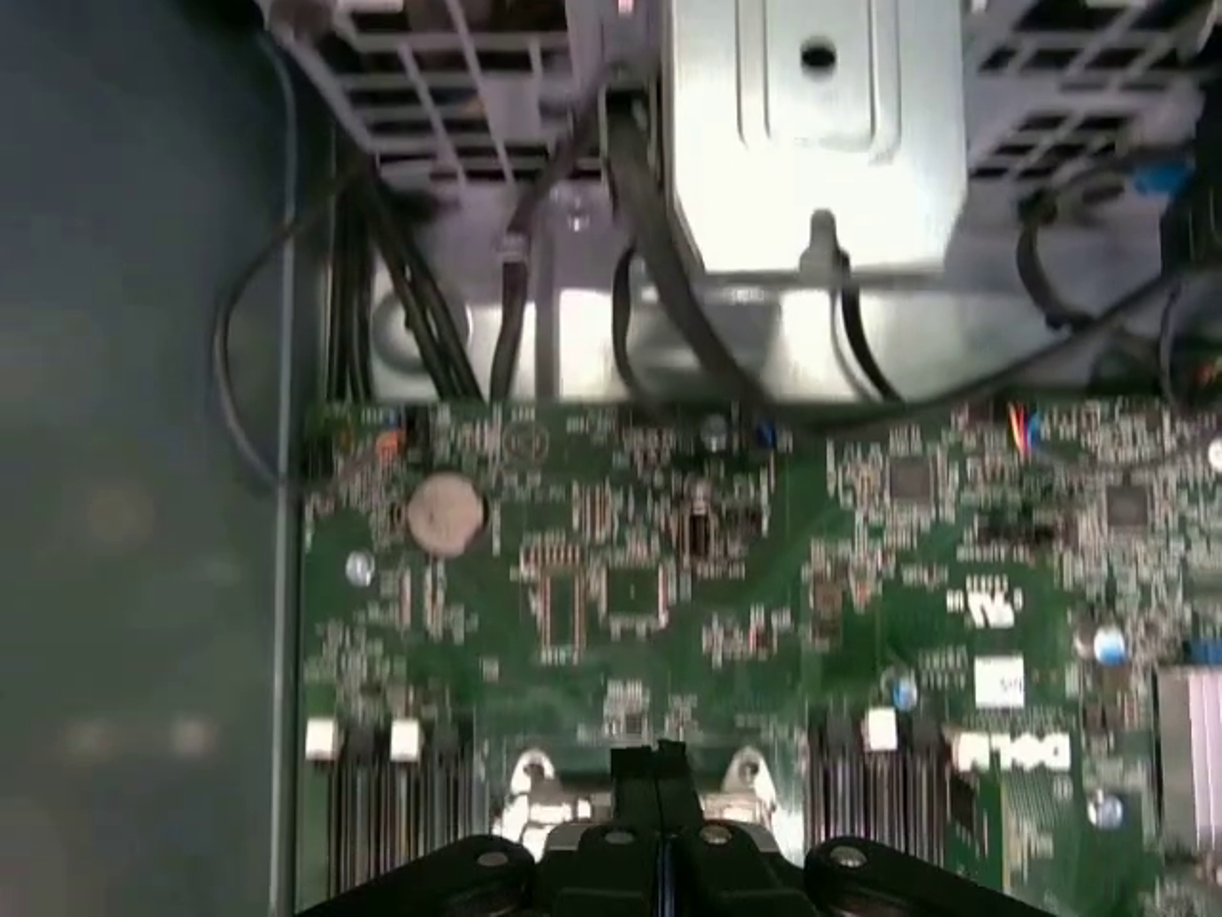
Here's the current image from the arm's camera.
[request] width of the round silver battery?
[reply] Roughly 0.8 inches
[request] Can you see whether the grey metal cage or the green board is farther from the camera?
[reply] The green board
[request] camera to the round silver battery distance pls
[reply] Roughly 7.7 inches
